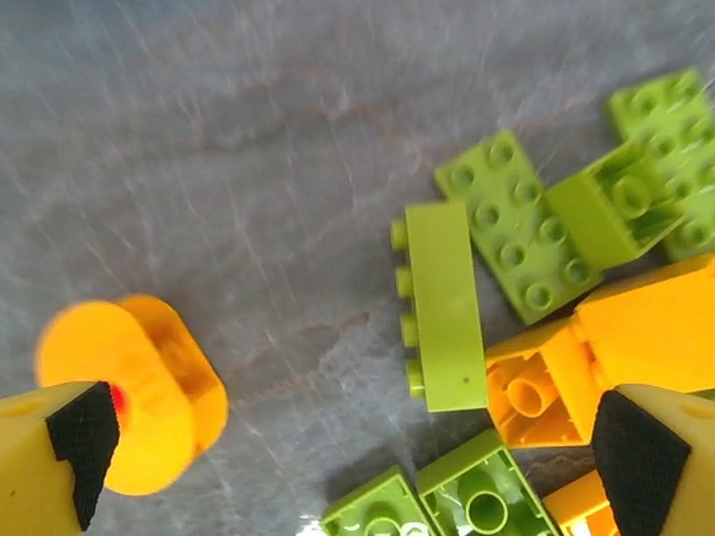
(1) Want the orange brick at (544, 392) closer to the image centre? Push it from which side, right or left?
1) left 2) right
Solution: 2
(2) Which side of the orange brick at (544, 392) do I nudge, left or right, so it ends up farther from the middle of the image?
1) left 2) right
Solution: 1
